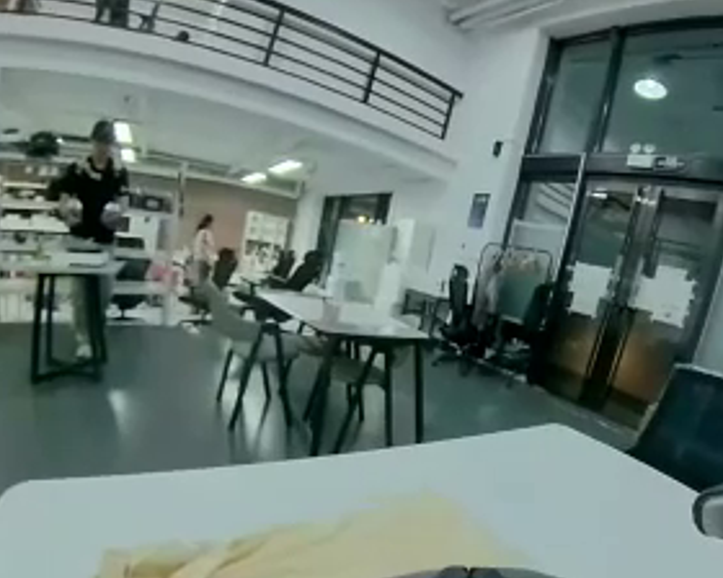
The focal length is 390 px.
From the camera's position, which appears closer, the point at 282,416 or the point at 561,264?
the point at 282,416

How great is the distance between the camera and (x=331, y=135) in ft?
15.656

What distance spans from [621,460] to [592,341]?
3354 mm

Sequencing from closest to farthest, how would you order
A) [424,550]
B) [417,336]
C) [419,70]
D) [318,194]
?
1. [424,550]
2. [417,336]
3. [419,70]
4. [318,194]

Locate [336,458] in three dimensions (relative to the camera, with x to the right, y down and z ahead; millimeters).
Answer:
(-51, 283, 631)

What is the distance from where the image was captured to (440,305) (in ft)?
16.048

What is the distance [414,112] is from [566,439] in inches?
209.38

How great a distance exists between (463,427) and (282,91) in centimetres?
392.9

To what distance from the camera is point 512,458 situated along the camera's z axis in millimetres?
695

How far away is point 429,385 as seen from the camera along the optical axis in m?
3.628

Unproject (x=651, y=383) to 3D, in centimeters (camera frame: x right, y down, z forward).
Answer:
(271.9, 80.7, 294.0)

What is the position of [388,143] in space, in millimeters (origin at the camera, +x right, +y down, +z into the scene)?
(300, -1895, 5112)

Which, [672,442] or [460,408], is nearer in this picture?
[672,442]

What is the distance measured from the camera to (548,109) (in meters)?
4.701

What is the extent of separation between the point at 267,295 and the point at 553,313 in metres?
3.146

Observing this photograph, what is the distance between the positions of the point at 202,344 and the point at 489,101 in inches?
181.37

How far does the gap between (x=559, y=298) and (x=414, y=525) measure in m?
4.145

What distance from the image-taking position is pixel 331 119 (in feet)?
15.454

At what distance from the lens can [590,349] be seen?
3.577m

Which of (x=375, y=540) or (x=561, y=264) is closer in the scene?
(x=375, y=540)

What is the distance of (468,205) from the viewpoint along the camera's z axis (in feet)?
16.778

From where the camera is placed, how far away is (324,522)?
1.434 ft

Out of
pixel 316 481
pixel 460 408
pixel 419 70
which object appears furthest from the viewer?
pixel 419 70
